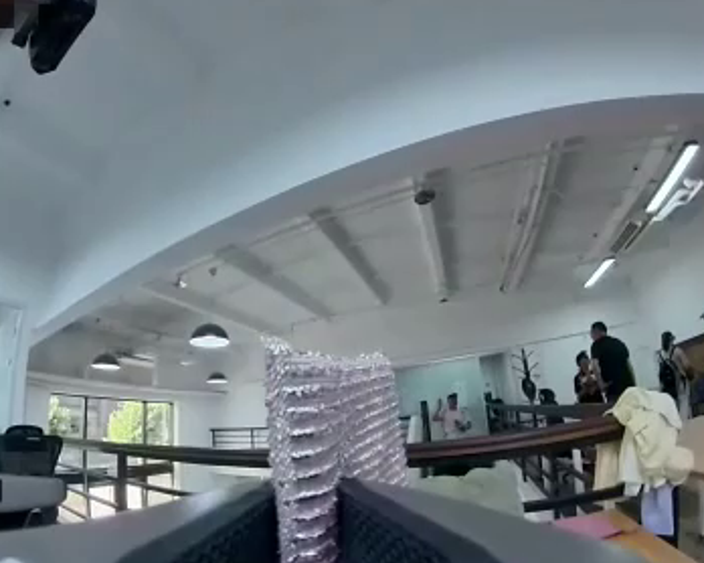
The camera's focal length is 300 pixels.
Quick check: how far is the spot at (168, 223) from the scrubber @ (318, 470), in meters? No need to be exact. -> About 2.09 meters.
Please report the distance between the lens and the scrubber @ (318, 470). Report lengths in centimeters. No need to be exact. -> About 9 centimeters.
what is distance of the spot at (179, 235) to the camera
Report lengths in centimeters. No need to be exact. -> About 167 centimeters.
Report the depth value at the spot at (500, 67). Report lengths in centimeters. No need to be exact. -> About 133 centimeters.
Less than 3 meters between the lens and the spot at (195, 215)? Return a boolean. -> True
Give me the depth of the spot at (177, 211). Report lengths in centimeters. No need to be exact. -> About 179 centimeters.
